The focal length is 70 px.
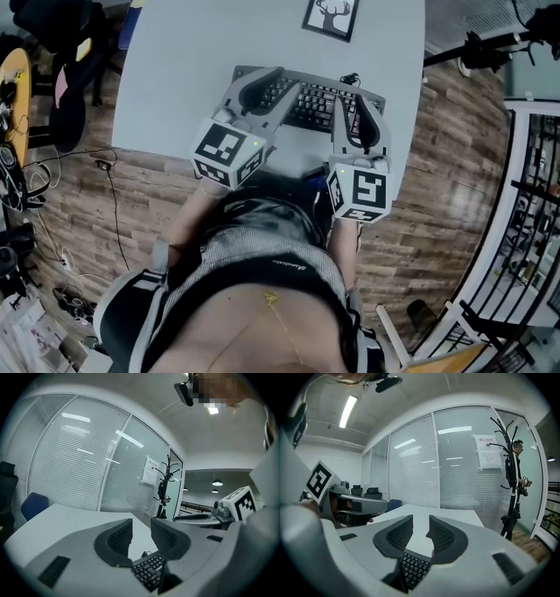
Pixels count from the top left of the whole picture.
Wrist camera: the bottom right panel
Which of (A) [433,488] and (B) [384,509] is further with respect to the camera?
(A) [433,488]

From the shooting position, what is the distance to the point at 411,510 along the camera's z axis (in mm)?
809

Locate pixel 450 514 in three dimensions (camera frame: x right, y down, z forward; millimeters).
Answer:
(324, 341, 626)

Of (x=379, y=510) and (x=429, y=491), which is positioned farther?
(x=429, y=491)

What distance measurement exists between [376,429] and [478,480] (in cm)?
335.7

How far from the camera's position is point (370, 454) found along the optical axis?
188.4cm

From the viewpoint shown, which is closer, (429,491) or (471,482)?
(471,482)

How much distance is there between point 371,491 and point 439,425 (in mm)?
1950

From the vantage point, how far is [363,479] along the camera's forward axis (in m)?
2.271

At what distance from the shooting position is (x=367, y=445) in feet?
7.065

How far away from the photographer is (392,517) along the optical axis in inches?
23.59

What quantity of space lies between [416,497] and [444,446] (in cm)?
84.0

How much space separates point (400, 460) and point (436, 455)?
2.188 ft

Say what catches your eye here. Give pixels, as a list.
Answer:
- coat stand (509,482)
- keys (414,567)

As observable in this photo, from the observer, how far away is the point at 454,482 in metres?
0.764

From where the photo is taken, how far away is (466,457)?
0.679m

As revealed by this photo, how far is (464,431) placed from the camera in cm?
64.7

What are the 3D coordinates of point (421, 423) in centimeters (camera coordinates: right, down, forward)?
(1.7, -107.6, 94.9)
